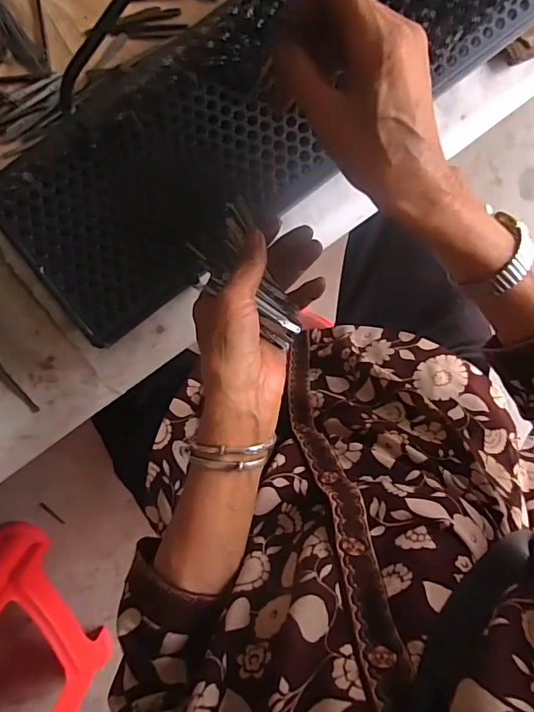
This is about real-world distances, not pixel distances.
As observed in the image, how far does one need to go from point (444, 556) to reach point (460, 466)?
0.124 meters

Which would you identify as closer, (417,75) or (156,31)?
(417,75)

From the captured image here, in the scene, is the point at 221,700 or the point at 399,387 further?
the point at 399,387

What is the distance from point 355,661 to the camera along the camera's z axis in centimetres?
24.3

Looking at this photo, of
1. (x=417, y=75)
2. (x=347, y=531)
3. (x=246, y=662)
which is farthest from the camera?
(x=347, y=531)

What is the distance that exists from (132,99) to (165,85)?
2.6 cm

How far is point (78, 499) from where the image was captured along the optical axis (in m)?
1.065

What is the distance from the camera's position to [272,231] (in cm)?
36.0

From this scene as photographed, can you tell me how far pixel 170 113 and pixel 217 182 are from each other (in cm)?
6.0

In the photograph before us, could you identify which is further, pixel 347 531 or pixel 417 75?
pixel 347 531

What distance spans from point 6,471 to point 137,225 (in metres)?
0.279

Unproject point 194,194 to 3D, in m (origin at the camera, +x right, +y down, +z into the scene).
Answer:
(-0.055, -0.124, 0.373)

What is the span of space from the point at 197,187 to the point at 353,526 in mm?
277

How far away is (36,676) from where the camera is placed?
3.646 ft

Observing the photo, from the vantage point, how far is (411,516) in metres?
0.319

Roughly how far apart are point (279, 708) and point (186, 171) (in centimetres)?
35.1

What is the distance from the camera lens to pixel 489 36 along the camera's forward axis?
38.2cm

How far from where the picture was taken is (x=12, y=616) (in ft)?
3.601

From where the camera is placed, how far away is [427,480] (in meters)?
0.360

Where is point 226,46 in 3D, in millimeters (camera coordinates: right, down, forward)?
(-29, -222, 350)

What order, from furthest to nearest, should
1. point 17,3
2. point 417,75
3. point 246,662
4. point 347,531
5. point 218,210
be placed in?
point 17,3 → point 218,210 → point 347,531 → point 246,662 → point 417,75

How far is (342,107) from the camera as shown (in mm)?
262

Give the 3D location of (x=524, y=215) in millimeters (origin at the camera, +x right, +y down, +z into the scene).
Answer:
(593, -322, 1106)
